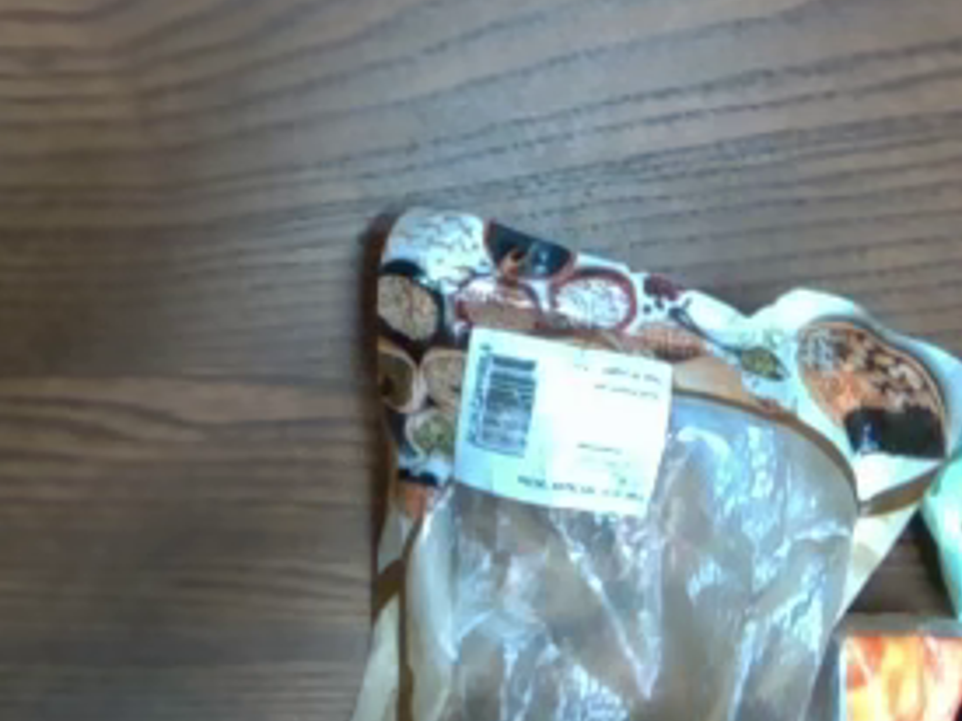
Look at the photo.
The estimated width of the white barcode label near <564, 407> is 5 cm.
